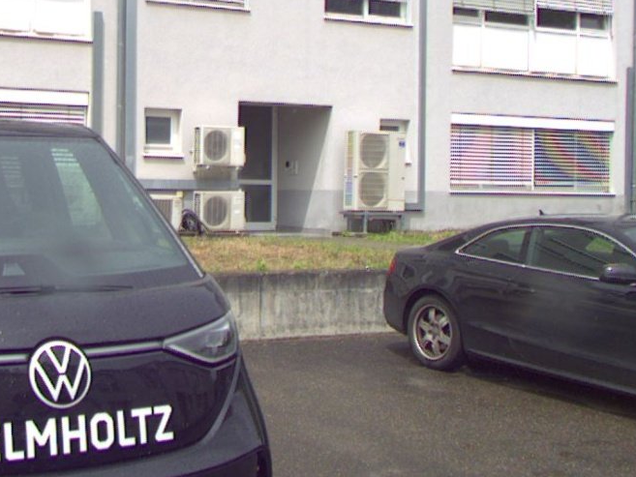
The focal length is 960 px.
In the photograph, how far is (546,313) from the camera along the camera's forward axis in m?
7.96

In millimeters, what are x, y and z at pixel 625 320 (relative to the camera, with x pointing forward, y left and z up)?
(7454, -2049, -534)

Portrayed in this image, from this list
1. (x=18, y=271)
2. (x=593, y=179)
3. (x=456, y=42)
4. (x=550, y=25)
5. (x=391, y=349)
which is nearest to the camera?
(x=18, y=271)

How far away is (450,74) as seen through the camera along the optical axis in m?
18.6

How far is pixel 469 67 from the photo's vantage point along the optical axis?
18.8m

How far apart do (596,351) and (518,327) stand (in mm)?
687

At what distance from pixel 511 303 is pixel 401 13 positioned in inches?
425

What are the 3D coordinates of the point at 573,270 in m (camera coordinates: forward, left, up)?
(7.99, -1.84, -0.22)

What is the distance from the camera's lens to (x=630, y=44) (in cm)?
2124

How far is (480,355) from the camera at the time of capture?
871 centimetres

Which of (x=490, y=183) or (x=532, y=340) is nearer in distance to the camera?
(x=532, y=340)

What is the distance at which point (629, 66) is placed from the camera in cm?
2132

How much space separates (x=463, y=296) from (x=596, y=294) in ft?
4.10

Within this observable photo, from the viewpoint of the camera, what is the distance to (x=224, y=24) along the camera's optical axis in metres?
15.7

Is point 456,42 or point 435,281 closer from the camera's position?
point 435,281

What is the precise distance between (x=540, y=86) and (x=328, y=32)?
195 inches

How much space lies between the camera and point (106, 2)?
47.3 feet

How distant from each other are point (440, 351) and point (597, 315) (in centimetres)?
166

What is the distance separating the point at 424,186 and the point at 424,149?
646 mm

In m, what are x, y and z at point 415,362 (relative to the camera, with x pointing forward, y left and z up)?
(9.03, -0.80, -1.05)

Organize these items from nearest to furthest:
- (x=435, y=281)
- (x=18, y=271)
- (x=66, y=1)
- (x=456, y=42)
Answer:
(x=18, y=271) → (x=435, y=281) → (x=66, y=1) → (x=456, y=42)

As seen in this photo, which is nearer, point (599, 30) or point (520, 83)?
point (520, 83)

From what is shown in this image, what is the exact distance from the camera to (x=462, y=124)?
18942mm
